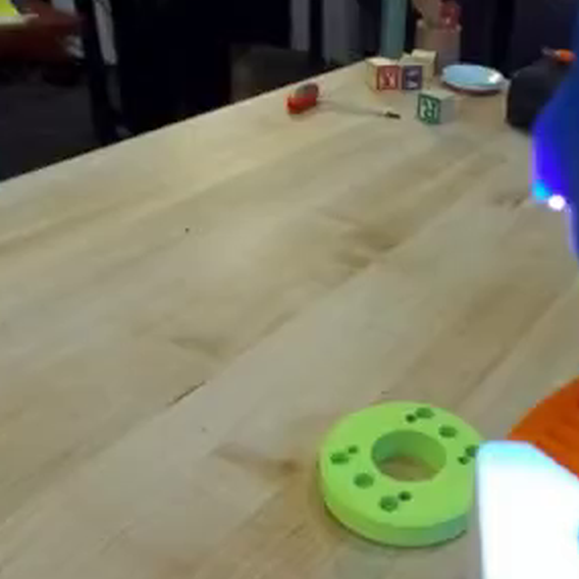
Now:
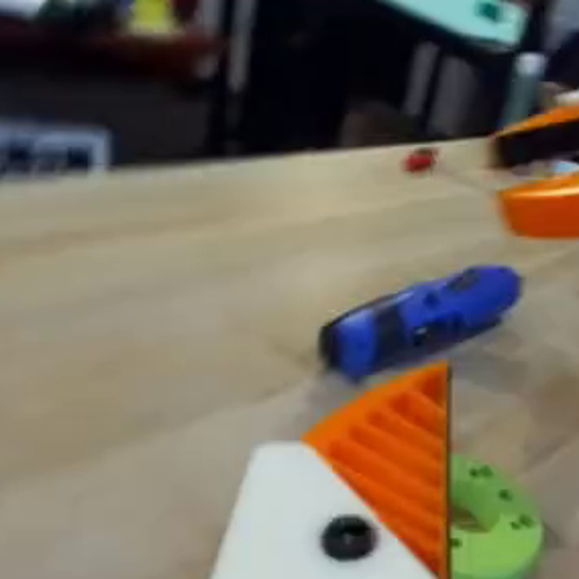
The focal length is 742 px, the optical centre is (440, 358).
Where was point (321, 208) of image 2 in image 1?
[206, 178]
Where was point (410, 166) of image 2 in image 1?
[294, 108]
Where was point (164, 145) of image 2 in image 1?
[53, 143]
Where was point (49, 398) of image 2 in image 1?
out of view
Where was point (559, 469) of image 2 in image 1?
[501, 389]
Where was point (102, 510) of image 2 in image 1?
[32, 557]
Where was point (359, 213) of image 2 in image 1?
[248, 172]
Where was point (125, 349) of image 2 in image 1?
[23, 381]
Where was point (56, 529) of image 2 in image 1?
out of view
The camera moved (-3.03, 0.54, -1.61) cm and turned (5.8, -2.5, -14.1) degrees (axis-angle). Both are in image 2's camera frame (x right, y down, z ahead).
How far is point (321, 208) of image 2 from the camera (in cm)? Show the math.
Same point in image 1: (206, 178)
Lens distortion: small
Without the rotation = (206, 178) rotated by (-5.8, 2.5, 14.1) degrees = (286, 211)
Disparity in x = 286 − 321 = -35 px
Pixels from centre = 286 − 440 = -154 px
Depth = (focal length × move right − pixels from centre × move ahead) ÷ disparity = (742 × (-3.03) − (-154) × (-1.61)) ÷ (-35) = (-2248.26 − 247.94) ÷ (-35) = -2496.2 ÷ (-35) = 71.3 cm
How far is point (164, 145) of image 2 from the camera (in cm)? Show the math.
Same point in image 1: (53, 143)
Lens distortion: small
Without the rotation = (53, 143) rotated by (-5.8, 2.5, 14.1) degrees = (155, 146)
Disparity in x = 155 − 164 = -9 px, too small to triangulate
Depth ≈ 295.7 cm
